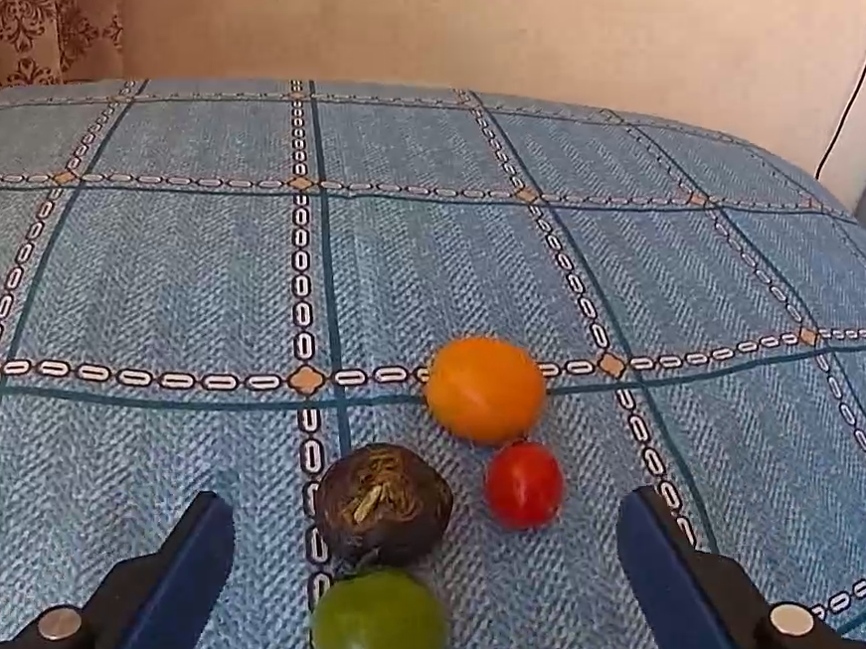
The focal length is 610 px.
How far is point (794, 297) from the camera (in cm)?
30.3
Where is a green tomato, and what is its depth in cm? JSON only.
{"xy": [379, 627], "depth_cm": 13.5}
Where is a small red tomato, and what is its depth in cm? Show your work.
Position in the image: (522, 475)
Edges: (524, 441), (524, 528)
Apparent size = 528 - 441 = 87 px
Actual size ~ 2.7 cm
Distance = focal length * actual size / apparent size = 610 * 2.7 / 87 = 18.9 cm
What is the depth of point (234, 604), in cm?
15.9
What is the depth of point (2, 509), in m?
0.154
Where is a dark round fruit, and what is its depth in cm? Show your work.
Position in the image: (384, 506)
Edges: (316, 506), (451, 503)
Apparent size = sqrt((451 - 316)**2 + (506 - 503)**2) = 135 px
Actual size ~ 4.0 cm
Distance = focal length * actual size / apparent size = 610 * 4.0 / 135 = 18.1 cm
